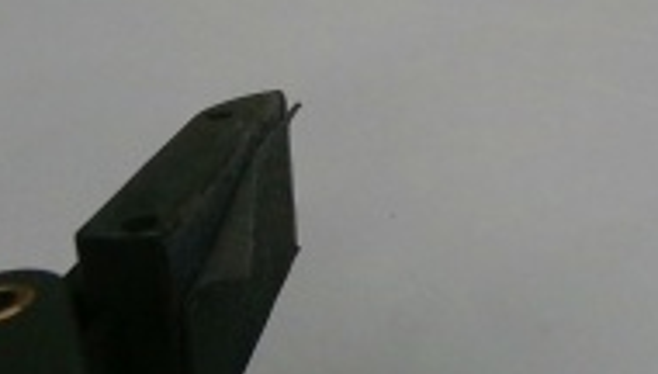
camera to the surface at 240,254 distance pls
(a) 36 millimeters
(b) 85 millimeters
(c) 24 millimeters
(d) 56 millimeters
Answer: b
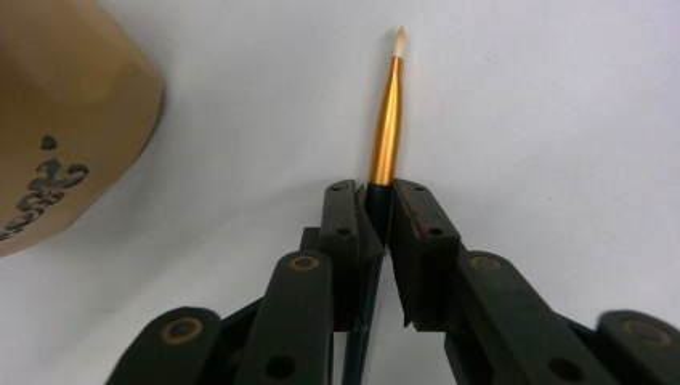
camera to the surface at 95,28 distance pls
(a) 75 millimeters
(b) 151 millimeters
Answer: a
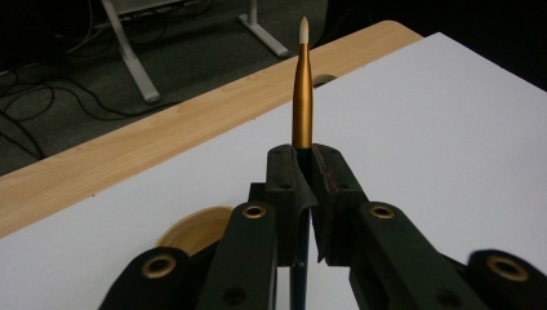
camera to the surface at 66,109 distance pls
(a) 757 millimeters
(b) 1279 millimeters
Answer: b
